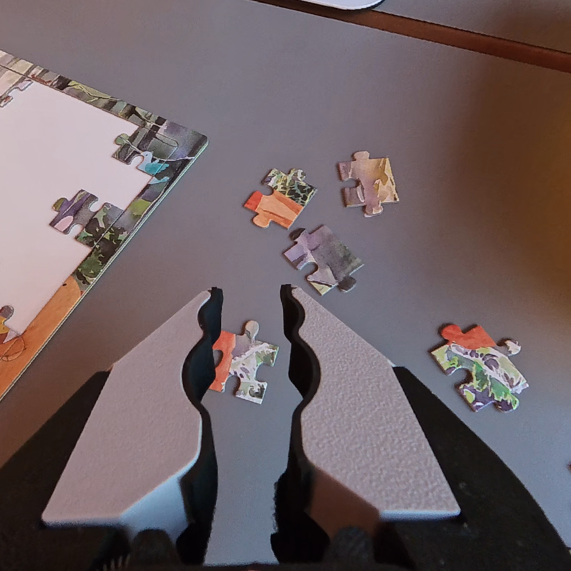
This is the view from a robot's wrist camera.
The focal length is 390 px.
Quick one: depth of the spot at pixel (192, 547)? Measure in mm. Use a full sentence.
The camera is separated from the spot at pixel (192, 547) by 158 mm.
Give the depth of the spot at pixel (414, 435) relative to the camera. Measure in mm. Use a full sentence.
In camera coordinates, the spot at pixel (414, 435) has a depth of 77 mm.
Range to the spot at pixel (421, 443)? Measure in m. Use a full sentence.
The range from the camera to the spot at pixel (421, 443) is 0.075 m.
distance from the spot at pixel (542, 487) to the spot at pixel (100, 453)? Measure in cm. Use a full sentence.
The 3D distance between the spot at pixel (542, 487) and the spot at pixel (100, 453) comes to 19.1 cm.
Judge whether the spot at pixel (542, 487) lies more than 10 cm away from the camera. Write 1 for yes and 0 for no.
1
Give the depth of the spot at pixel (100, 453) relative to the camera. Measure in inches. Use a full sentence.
The camera is separated from the spot at pixel (100, 453) by 2.7 in.
